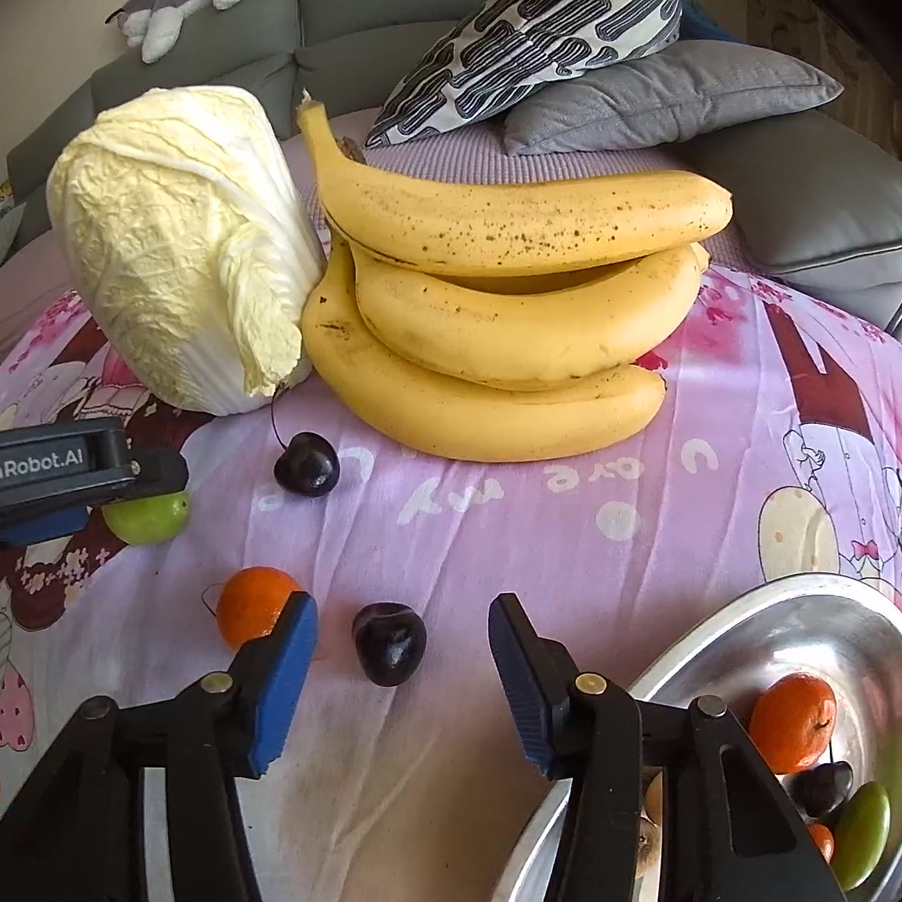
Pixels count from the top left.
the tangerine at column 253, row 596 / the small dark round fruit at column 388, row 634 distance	4.8 centimetres
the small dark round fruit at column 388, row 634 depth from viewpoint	13.2 centimetres
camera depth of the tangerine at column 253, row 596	13.7 centimetres
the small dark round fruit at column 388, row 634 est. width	2.4 centimetres
